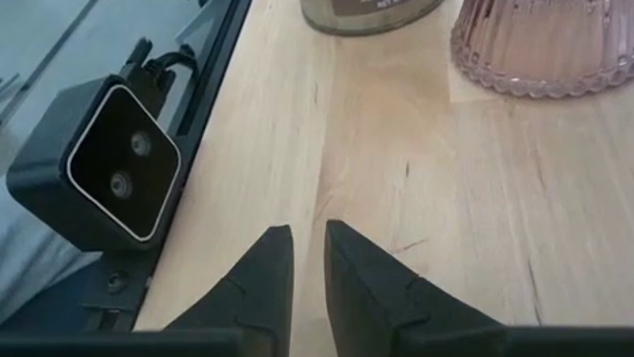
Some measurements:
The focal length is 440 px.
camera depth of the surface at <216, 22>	0.257 meters
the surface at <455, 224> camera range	0.141 meters
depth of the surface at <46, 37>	2.184 meters
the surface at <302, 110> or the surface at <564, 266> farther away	the surface at <302, 110>
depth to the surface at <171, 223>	0.169 meters
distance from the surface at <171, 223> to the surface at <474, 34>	0.135 meters
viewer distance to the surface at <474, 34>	0.167 meters
